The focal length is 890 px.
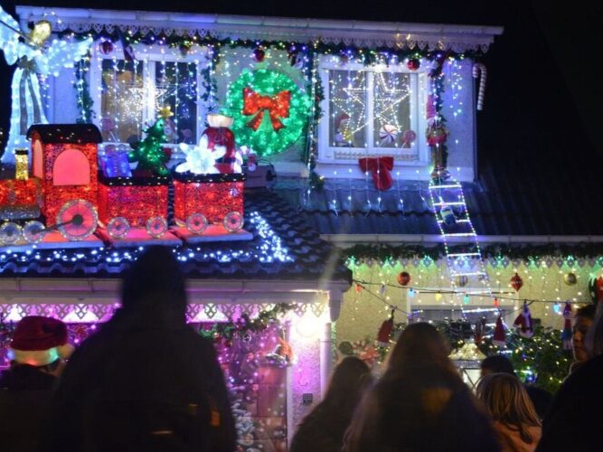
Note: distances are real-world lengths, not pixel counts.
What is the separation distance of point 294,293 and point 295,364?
5.07 feet

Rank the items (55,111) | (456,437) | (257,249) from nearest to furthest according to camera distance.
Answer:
(456,437) < (257,249) < (55,111)

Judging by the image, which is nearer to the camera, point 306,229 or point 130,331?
point 130,331

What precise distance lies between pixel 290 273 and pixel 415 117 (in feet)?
14.5

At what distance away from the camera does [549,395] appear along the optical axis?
6.70 metres

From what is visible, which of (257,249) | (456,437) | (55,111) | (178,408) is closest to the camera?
(178,408)

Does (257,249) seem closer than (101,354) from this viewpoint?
No

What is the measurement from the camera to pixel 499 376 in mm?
5694

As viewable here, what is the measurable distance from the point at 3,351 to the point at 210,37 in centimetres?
498

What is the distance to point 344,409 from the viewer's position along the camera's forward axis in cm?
539

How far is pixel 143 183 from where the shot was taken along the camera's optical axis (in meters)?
10.3

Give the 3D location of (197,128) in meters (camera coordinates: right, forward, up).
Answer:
(-1.44, 12.40, 1.34)

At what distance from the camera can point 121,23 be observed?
477 inches

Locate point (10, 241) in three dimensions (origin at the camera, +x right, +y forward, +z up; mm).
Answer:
(-3119, 9671, -170)

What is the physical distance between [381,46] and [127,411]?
997 cm

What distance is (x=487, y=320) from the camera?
1271 cm

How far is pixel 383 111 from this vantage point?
42.8 ft

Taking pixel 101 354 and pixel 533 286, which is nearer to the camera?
pixel 101 354

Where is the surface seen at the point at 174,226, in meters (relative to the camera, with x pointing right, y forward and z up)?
(-1.51, 10.67, -0.01)

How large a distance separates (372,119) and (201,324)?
412 centimetres

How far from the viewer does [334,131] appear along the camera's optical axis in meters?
12.9

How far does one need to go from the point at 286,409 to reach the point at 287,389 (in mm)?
234

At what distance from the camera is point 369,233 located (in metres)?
11.7
